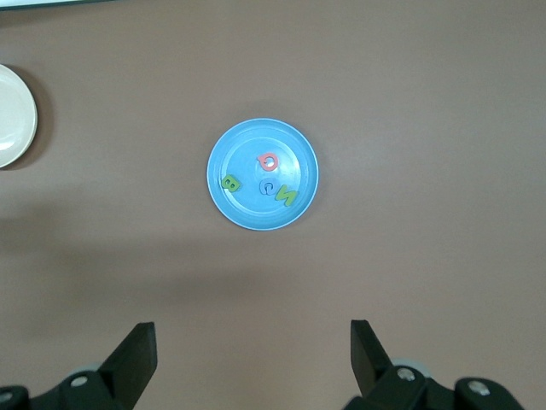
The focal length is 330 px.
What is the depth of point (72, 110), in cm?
61.9
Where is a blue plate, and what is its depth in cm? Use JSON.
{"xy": [262, 170], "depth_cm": 60.3}
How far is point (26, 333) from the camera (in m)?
0.648
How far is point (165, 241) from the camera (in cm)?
62.4
